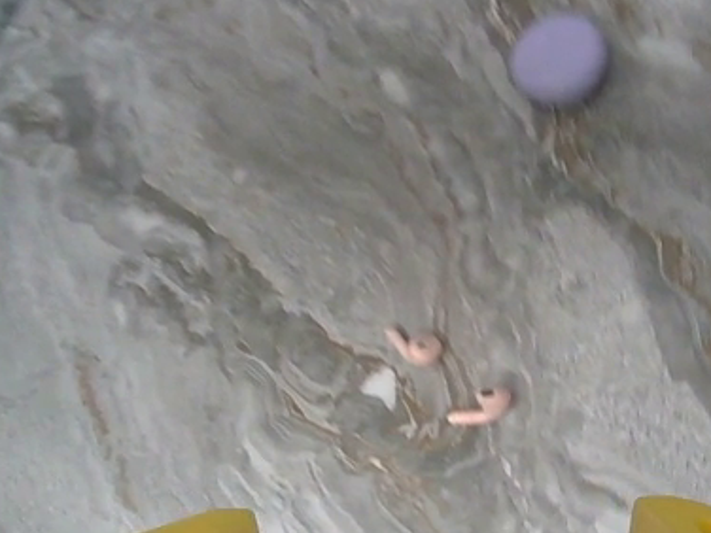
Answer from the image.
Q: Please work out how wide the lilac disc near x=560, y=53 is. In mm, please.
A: 51 mm.
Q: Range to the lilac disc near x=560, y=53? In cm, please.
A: 37.4 cm.
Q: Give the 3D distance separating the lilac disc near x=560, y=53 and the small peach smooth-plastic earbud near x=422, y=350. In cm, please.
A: 16.5 cm.
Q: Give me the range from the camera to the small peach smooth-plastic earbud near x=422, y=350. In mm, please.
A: 355 mm.
